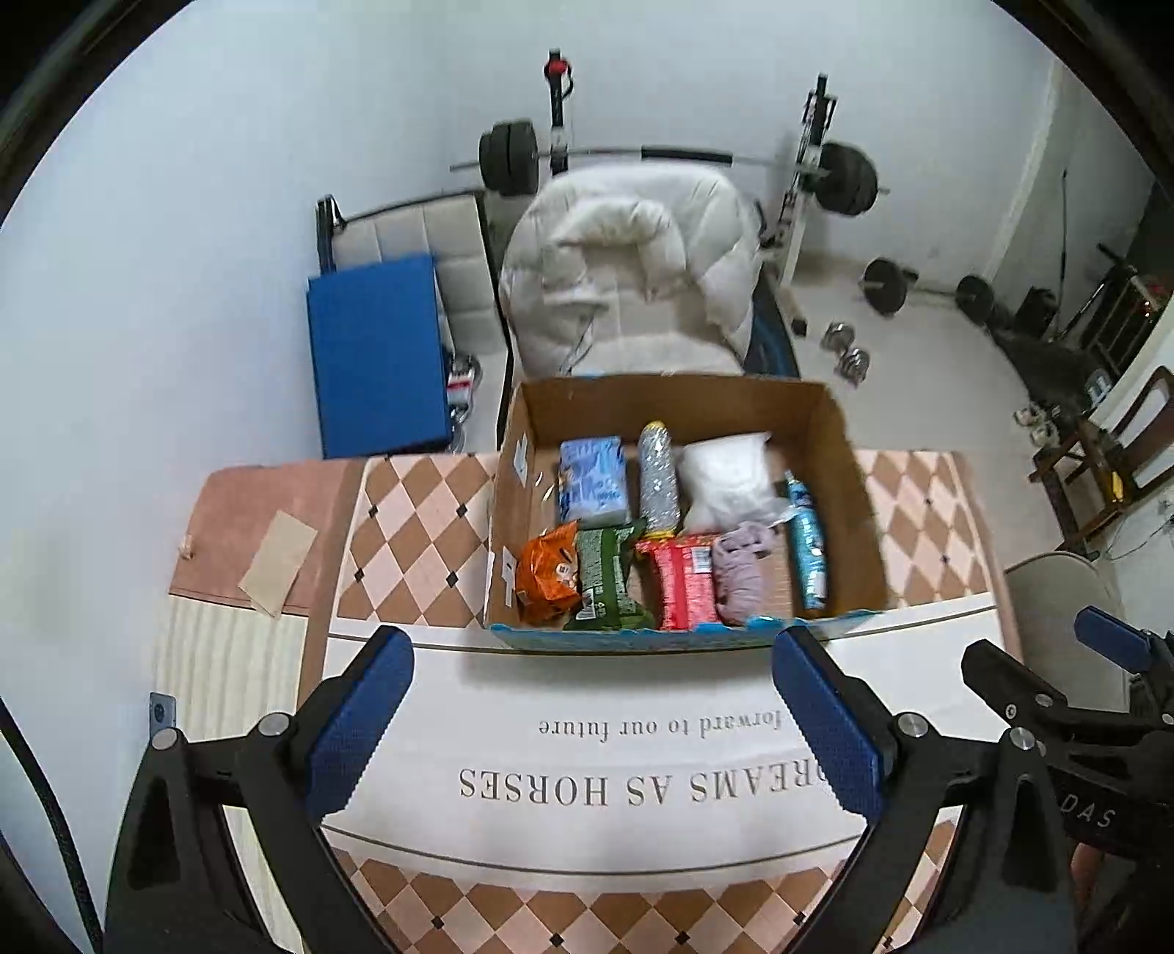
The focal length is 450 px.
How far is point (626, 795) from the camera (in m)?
0.356
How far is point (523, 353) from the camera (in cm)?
109.7
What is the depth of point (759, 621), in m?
0.316
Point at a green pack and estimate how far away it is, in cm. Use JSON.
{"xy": [604, 579], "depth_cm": 40.2}
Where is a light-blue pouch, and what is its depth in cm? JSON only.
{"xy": [807, 551], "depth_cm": 43.1}
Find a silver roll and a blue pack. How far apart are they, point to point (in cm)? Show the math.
Silver roll: at (656, 478), depth ≈ 46.3 cm
Blue pack: at (591, 481), depth ≈ 45.9 cm
Offset in the image plane ≈ 6.8 cm
Depth offset = 46.3 - 45.9 = 0.4 cm
Straight-line distance = √(offset in the image plane² + depth offset²) = √(6.8² + 0.4²) = 6.8 cm
